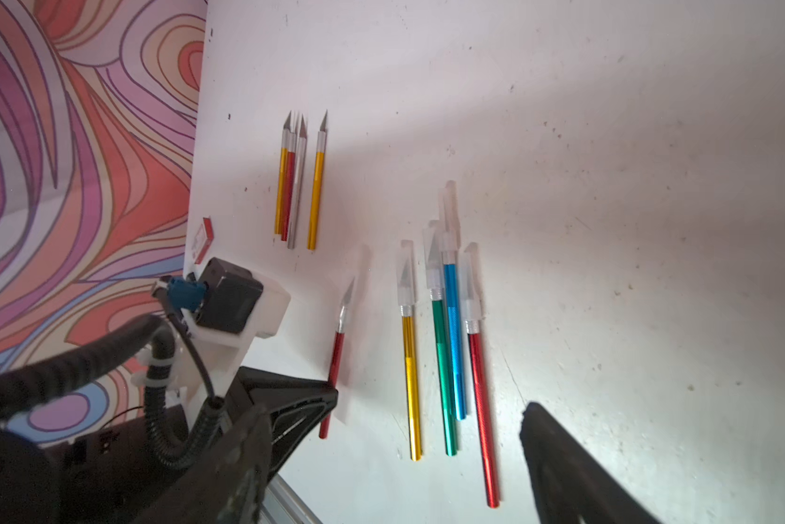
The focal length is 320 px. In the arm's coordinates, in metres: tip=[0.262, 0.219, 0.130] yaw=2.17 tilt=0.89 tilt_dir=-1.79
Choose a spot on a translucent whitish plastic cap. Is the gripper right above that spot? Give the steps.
Translucent whitish plastic cap: pixel (471, 309)
Where the gripper would land: (530, 359)
Gap right in the image ≈ -0.033 m
Gap up in the image ≈ 0.026 m
Image right, in the arm's axes = (cos(yaw), sin(yaw)) = (cos(2.17), sin(2.17)) = (-0.564, 0.826)
Image up, in the arm's axes = (-sin(yaw), cos(yaw)) = (-0.826, -0.564)
Move = gap right * image right + gap up * image up = -0.033 * (-0.564, 0.826) + 0.026 * (-0.826, -0.564) = (-0.003, -0.042) m
New position = tip + move = (0.262, 0.219) + (-0.003, -0.042) = (0.259, 0.177) m
Distance to move = sqrt((-0.003)^2 + (-0.042)^2) = 0.042 m
Lined up (within 0.02 m)? 0.042 >= 0.02, so no
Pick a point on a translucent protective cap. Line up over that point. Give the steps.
Translucent protective cap: pixel (405, 254)
Where the gripper would land: (530, 359)
Gap right in the image ≈ -0.092 m
Gap up in the image ≈ 0.063 m
Image right, in the arm's axes = (cos(yaw), sin(yaw)) = (cos(2.17), sin(2.17)) = (-0.564, 0.826)
Image up, in the arm's axes = (-sin(yaw), cos(yaw)) = (-0.826, -0.564)
Move = gap right * image right + gap up * image up = -0.092 * (-0.564, 0.826) + 0.063 * (-0.826, -0.564) = (0.000, -0.112) m
New position = tip + move = (0.262, 0.219) + (0.000, -0.112) = (0.262, 0.107) m
Distance to move = sqrt(0.000^2 + (-0.112)^2) = 0.112 m
Lined up already (within 0.02 m)? 0.112 >= 0.02, so no
